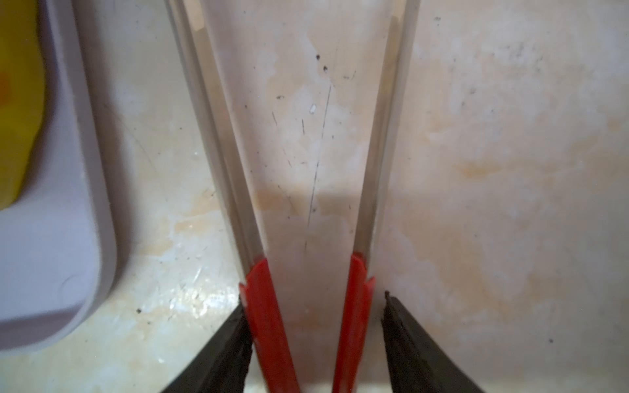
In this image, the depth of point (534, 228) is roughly 0.098 m.
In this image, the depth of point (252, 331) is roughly 0.087 m.
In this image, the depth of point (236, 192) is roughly 0.096 m.
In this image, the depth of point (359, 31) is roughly 0.094 m.
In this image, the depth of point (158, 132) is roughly 0.095 m.
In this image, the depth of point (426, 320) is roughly 0.099 m.
